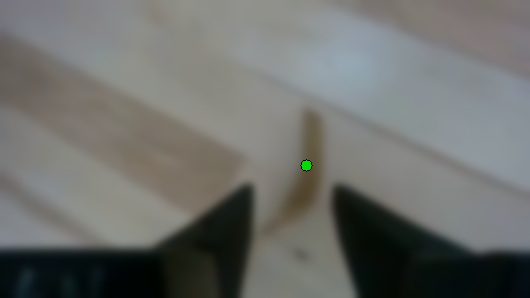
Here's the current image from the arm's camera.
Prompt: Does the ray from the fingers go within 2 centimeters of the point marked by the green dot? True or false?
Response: true

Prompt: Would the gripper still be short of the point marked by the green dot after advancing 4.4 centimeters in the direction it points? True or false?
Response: false

